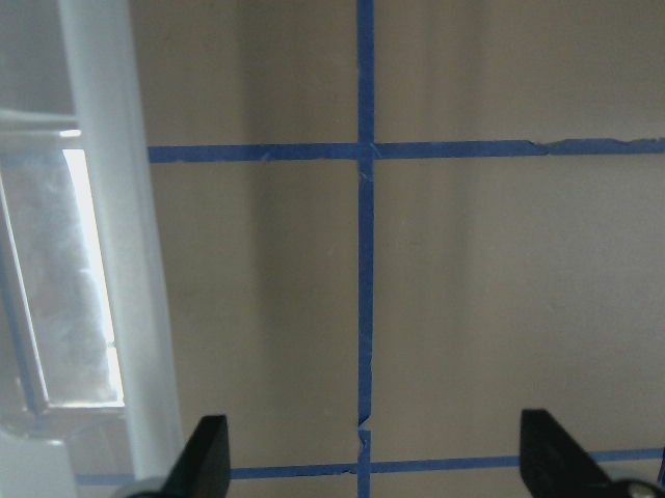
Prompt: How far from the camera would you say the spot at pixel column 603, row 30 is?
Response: Roughly 28.3cm.

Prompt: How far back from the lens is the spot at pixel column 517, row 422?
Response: Depth: 36.2cm.

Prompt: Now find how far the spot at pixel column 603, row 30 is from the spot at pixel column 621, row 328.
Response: Approximately 20.0cm.

